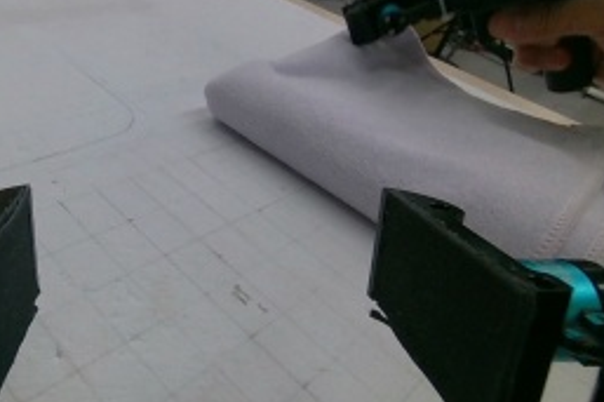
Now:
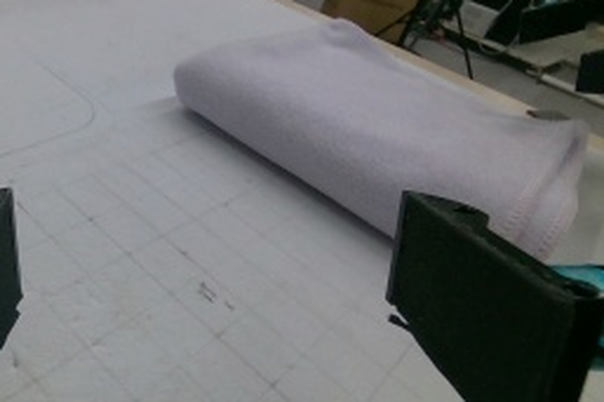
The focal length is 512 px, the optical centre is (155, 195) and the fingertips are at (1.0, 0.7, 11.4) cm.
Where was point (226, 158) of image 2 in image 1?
[259, 167]
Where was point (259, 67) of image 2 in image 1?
[289, 79]
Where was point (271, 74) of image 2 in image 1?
[301, 85]
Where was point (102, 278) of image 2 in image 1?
[140, 277]
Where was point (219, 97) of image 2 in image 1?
[249, 110]
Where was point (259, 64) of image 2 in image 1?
[290, 76]
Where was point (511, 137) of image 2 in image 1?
[549, 152]
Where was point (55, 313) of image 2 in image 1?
[95, 309]
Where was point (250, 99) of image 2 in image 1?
[283, 110]
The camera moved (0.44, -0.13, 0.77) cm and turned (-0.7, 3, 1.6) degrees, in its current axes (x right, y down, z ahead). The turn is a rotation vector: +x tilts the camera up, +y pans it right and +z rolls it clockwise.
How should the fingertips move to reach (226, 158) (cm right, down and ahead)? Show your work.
Match in image 1: (259, 167)
Lens distortion: small
With the camera's turn undone = (259, 167) rotated by (0.7, -3, -1.6) degrees = (231, 159)
Disparity in x = 231 − 226 = 5 px, too small to triangulate
Estimated depth ≈ 27.2 cm
Right of the camera = (x − centre x) × depth / focal length = (226 − 155) × 27.2 / 512 = 3.8 cm
Down from the camera = (y − centre y) × depth / focal length = (158 − 195) × 27.2 / 512 = -2.0 cm
Offset = (right, down, depth) − fingertips = (3.8, -2.0, 27.2) − (1.0, 0.7, 11.4) = (2.8, -2.7, 15.8) cm
Between the fingers? no
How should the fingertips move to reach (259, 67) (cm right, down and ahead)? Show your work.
Match in image 1: (289, 79)
Lens distortion: small
With the camera's turn undone = (289, 79) rotated by (0.7, -3, -1.6) degrees = (258, 71)
Disparity in y = 71 − 67 = 4 px, too small to triangulate
Estimated depth ≈ 28.2 cm
Right of the camera = (x − centre x) × depth / focal length = (259 − 155) × 28.2 / 512 = 5.7 cm
Down from the camera = (y − centre y) × depth / focal length = (67 − 195) × 28.2 / 512 = -7.0 cm
Offset = (right, down, depth) − fingertips = (5.7, -7.0, 28.2) − (1.0, 0.7, 11.4) = (4.7, -7.7, 16.8) cm
Between the fingers? no
